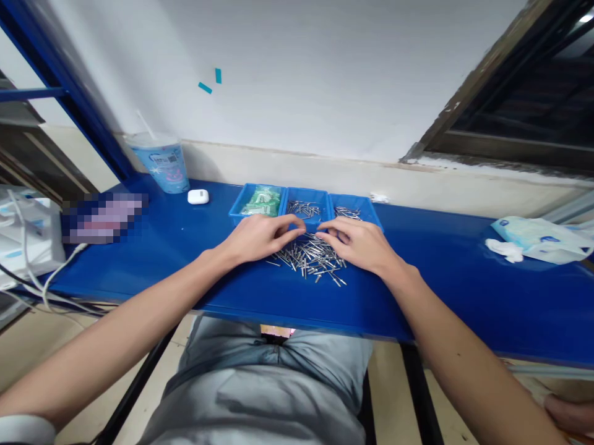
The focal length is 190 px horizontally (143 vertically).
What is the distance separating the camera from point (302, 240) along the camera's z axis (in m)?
0.377

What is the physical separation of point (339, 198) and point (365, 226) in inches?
7.41

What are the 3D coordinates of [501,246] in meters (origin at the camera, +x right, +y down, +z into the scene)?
(0.431, 0.067, 0.430)

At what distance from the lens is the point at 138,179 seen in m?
0.498

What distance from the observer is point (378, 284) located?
326 mm

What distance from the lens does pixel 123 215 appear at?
37.8 cm

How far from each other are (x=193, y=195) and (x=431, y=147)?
568mm

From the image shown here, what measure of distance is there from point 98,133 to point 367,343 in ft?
2.864

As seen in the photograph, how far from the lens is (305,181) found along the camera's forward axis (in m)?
0.516

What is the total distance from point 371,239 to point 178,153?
417 millimetres

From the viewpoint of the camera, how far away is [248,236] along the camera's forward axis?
268 millimetres

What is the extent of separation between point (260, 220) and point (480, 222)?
589 millimetres

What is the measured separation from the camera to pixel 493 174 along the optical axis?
478 mm

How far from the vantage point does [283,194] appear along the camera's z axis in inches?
16.74

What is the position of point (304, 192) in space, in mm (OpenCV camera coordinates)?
(17, -95, 463)

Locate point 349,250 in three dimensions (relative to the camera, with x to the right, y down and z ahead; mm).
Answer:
(78, 55, 294)

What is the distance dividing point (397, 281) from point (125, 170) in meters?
0.673

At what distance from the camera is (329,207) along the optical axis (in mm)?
403
